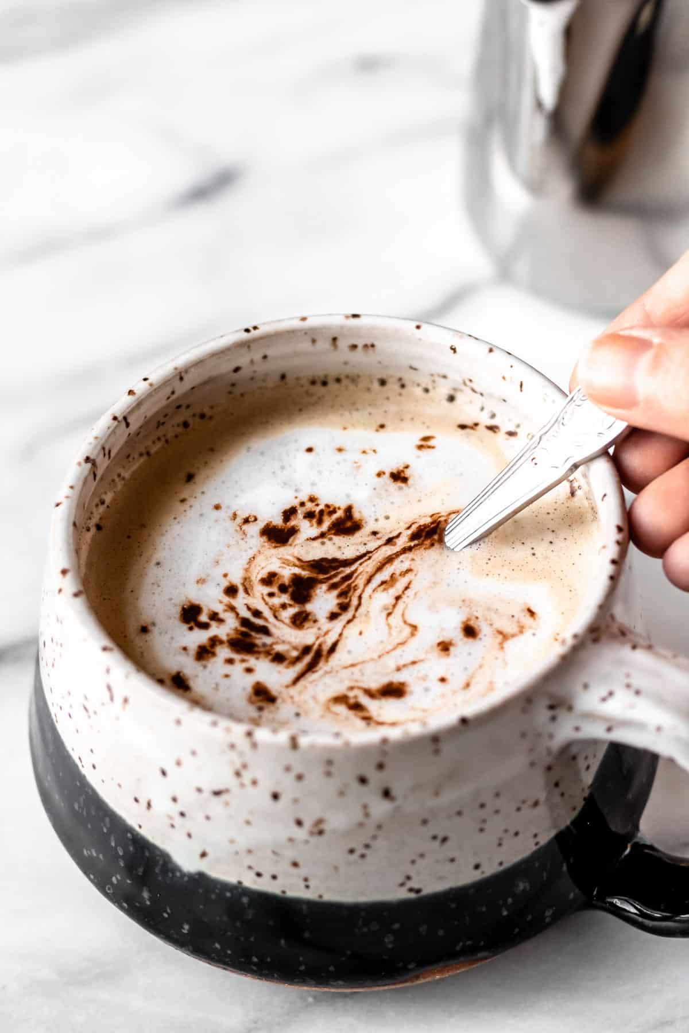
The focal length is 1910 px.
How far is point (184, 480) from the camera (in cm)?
33.1
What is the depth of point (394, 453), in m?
0.335
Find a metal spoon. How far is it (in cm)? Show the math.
Location: (538, 468)
Endpoints: (447, 544), (604, 412)
Apparent size = √((604 - 447)² + (544 - 412)²) = 205 px
Physical size ≈ 3.3 cm
Distance from the camera = focal length × physical size / apparent size = 1910 × 3.3 / 205 = 30.7 cm
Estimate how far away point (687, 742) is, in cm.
26.7
